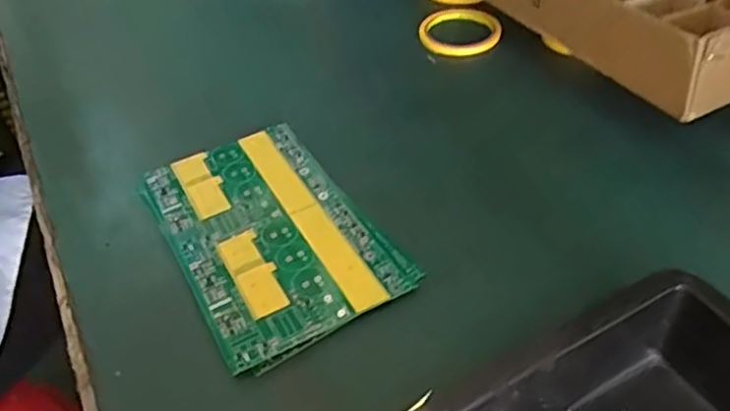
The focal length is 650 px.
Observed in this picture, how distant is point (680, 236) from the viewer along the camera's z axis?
1.654ft

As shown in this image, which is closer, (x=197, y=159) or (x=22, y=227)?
(x=197, y=159)

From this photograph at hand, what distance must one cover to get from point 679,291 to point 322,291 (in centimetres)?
24.3

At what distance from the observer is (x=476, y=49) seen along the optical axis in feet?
2.421

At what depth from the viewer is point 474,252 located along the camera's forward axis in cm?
52.9

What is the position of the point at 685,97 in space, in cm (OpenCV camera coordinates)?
(25.1, -8.4, 50.9)

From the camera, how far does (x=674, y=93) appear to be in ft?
1.696

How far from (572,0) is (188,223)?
0.402 metres

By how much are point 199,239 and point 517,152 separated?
286 millimetres

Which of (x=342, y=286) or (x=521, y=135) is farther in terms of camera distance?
(x=521, y=135)

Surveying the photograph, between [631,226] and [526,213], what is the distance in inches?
3.16

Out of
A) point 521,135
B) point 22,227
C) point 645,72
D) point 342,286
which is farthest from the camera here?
point 22,227

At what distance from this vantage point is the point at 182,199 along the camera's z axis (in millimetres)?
569

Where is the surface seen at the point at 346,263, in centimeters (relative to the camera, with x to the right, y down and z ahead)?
(-1.4, 4.5, 50.8)

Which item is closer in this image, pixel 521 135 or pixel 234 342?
pixel 234 342

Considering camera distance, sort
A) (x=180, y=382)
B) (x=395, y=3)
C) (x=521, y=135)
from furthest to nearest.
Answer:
1. (x=395, y=3)
2. (x=521, y=135)
3. (x=180, y=382)

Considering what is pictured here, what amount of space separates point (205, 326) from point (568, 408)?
0.831 ft

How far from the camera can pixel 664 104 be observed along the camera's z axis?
0.529 meters

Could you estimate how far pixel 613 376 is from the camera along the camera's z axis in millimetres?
421

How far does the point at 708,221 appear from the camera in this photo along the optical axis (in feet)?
1.716

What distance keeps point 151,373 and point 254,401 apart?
7.7 centimetres

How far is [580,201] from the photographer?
0.532m

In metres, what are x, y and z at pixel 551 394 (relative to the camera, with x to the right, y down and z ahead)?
(0.116, 0.117, 0.403)
